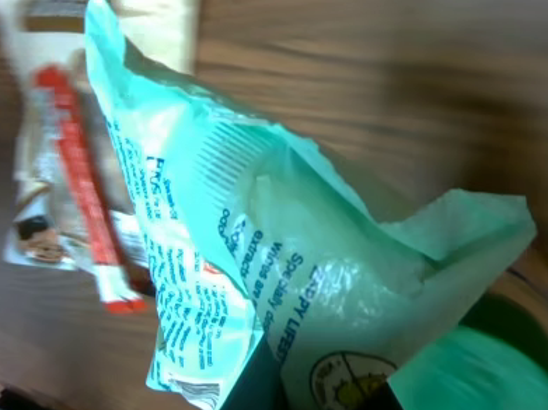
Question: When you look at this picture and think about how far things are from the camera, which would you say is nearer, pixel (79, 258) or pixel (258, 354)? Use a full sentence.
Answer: Out of pixel (79, 258) and pixel (258, 354), closest to the camera is pixel (258, 354).

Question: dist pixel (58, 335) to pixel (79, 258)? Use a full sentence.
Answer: The real-world distance between pixel (58, 335) and pixel (79, 258) is approximately 16.0 cm.

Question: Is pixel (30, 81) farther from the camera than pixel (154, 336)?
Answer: no

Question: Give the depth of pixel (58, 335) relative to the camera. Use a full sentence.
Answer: Seen from the camera, pixel (58, 335) lies at a depth of 43.9 cm.

